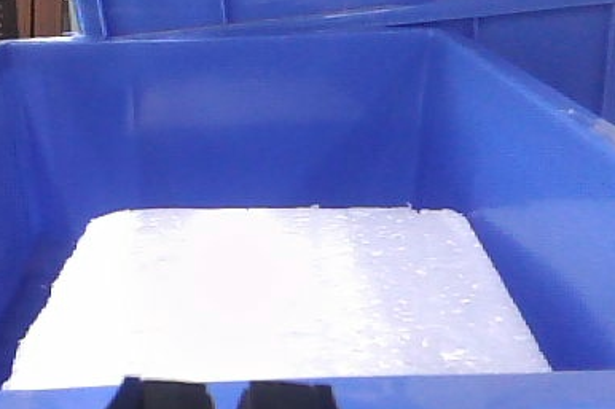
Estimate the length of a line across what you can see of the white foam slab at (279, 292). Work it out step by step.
Real size ≈ 24.3 cm
Edges: (47, 300), (504, 285)
Size in the image = √((504 - 47)² + (300 - 285)²) = 457 px
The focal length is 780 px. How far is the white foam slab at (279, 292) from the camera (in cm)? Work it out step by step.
Depth = focal length × real size / size in the image = 780 × 24.3 / 457 = 41.5 cm
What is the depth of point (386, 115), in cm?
61.2
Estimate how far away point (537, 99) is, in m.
0.41
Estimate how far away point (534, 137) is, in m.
0.41
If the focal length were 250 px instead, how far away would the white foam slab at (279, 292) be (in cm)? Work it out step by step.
Depth = focal length × real size / size in the image = 250 × 24.3 / 457 = 13.3 cm
